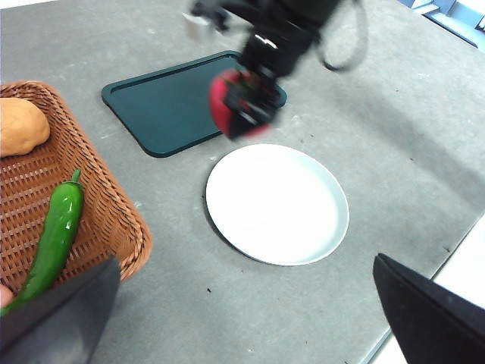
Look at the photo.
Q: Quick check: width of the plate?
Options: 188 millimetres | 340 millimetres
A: 188 millimetres
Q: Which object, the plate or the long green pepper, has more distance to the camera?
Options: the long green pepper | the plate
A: the plate
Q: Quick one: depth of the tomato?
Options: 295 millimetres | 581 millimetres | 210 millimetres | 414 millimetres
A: 414 millimetres
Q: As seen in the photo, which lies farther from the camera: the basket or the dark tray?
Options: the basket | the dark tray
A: the dark tray
